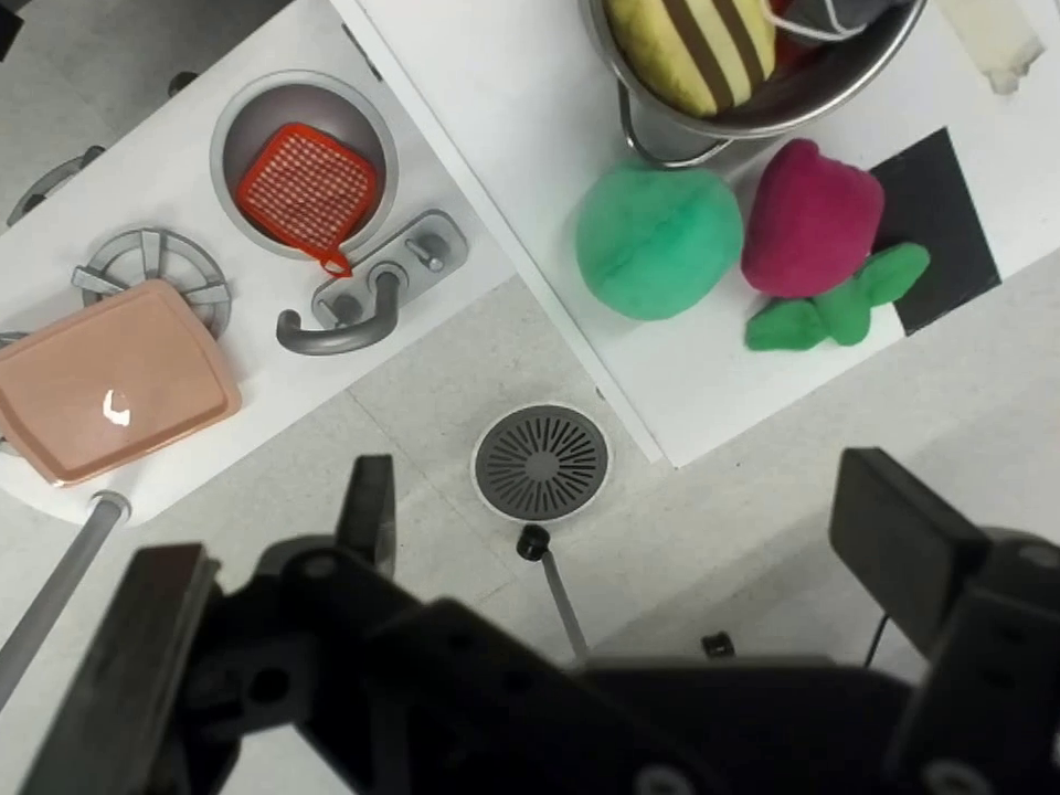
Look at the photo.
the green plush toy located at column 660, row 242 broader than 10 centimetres No.
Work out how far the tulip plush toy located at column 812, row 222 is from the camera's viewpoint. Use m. ~0.330 metres.
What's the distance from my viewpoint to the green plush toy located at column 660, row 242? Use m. ~0.315 metres.
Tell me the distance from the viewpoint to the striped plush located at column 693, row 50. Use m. ~0.291 metres.
